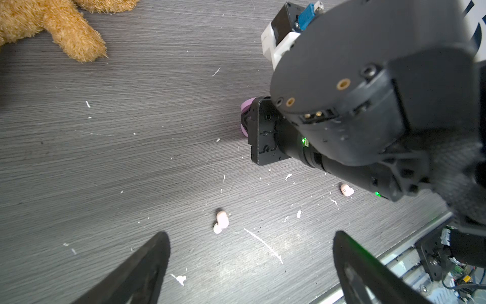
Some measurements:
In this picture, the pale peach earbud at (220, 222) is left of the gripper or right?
Left, no doubt.
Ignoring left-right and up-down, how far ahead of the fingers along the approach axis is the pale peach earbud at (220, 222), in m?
Still 0.103 meters.
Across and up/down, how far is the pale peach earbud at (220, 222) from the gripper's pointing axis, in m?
You'd move 0.037 meters left and 0.106 meters down.
